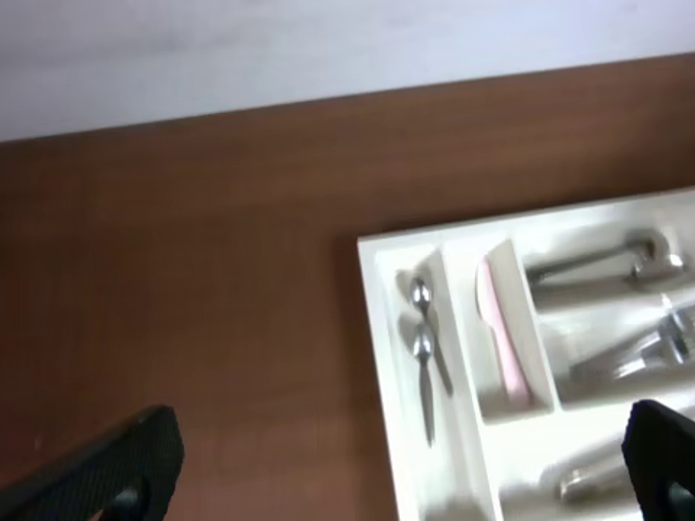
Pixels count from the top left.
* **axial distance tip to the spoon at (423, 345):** 37 cm
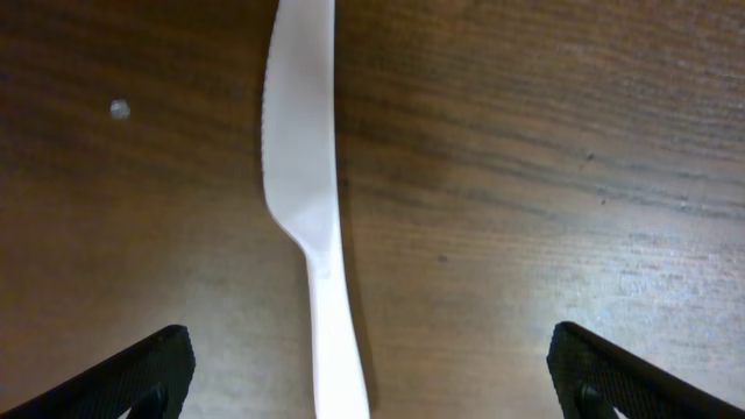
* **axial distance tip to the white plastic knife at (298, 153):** 4 cm
